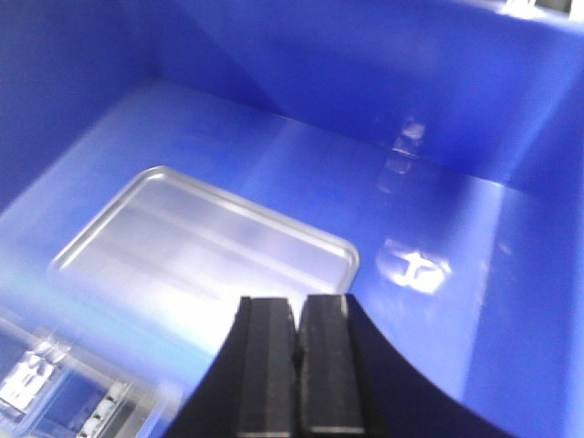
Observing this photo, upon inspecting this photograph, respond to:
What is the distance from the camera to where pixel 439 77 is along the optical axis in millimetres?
378

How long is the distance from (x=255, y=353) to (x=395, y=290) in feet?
1.053

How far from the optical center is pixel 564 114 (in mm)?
332

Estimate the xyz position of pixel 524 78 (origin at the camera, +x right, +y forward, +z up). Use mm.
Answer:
(174, 338, 93)

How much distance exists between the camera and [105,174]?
47.5 cm

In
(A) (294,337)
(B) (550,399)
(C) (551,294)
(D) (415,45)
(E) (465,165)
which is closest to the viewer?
(A) (294,337)

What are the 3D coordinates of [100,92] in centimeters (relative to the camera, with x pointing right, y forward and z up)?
(-21.1, 50.5, 12.3)

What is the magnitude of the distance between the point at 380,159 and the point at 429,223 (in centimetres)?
8.8

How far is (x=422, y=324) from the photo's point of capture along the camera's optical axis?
0.376 metres

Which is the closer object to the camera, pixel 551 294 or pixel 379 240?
pixel 551 294

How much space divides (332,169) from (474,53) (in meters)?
0.177

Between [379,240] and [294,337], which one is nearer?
[294,337]

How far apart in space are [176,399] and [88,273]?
17.7cm

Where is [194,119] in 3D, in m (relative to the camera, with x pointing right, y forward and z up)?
(-0.110, 0.518, 0.095)

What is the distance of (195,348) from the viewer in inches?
14.47

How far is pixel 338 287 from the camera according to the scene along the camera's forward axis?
0.391m

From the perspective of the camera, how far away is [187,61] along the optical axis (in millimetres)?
510

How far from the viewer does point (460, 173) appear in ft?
1.493

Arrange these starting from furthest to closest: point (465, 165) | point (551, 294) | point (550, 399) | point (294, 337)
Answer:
point (465, 165), point (551, 294), point (550, 399), point (294, 337)

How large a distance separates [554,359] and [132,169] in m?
0.405

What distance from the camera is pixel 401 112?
43.1 cm

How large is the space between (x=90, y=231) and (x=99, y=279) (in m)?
0.054

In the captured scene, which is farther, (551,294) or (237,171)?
(237,171)
